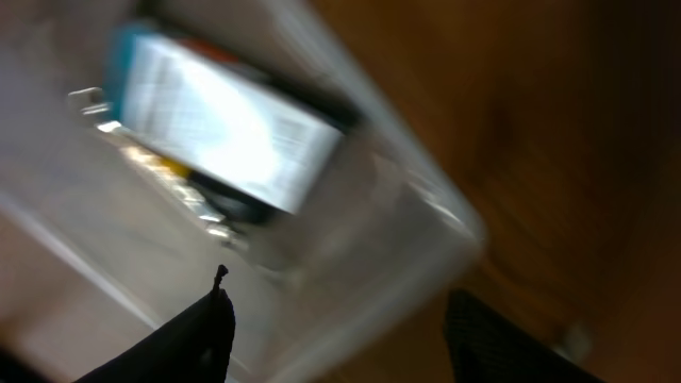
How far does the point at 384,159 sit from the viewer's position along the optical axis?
10.91 inches

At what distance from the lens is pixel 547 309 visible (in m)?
0.316

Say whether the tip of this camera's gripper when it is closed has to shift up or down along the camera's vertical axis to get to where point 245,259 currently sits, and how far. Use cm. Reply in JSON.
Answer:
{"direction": "down", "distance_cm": 2.5}

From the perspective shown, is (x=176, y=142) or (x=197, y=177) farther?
(x=197, y=177)

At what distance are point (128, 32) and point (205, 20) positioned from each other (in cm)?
5.4

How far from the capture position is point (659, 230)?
0.966ft

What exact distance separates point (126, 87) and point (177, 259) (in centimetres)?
14.7

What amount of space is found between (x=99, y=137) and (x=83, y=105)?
0.085ft

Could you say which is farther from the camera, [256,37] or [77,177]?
[77,177]

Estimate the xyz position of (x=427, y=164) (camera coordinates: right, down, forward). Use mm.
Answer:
(72, -21, 279)

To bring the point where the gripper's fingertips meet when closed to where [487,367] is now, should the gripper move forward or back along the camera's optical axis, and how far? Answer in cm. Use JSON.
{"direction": "back", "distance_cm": 1.7}

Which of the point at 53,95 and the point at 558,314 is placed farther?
the point at 558,314

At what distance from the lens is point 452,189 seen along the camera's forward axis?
0.934ft

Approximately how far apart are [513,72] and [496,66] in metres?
0.014

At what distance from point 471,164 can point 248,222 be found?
0.190m

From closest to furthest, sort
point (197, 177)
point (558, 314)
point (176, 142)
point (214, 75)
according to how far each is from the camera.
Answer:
point (214, 75) < point (176, 142) < point (197, 177) < point (558, 314)

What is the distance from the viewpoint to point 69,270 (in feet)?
1.000

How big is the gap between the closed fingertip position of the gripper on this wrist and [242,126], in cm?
17.6

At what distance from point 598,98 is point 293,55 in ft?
0.776

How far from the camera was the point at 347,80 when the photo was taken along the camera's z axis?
0.855ft

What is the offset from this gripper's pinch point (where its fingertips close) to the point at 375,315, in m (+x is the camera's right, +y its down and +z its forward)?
(0.035, 0.081, 0.223)

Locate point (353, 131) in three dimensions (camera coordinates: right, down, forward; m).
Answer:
(0.013, -0.046, 0.271)

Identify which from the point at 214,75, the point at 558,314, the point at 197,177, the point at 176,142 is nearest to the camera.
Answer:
the point at 214,75

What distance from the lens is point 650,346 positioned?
327 mm

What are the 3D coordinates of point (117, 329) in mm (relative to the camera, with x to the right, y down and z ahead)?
(-207, 131, 322)

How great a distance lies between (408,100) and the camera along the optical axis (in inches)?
10.43

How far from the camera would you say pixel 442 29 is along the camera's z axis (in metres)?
0.251
